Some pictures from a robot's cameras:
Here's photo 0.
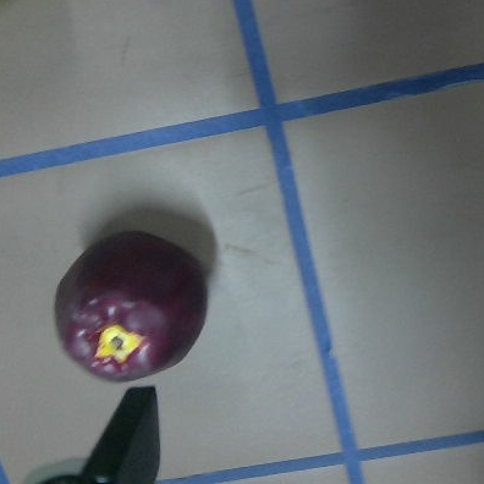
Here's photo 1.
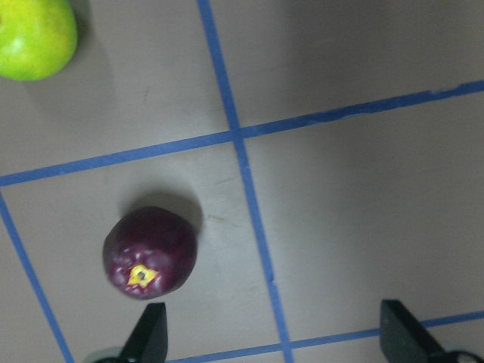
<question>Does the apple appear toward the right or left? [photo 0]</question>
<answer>left</answer>
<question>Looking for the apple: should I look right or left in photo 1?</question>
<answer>left</answer>
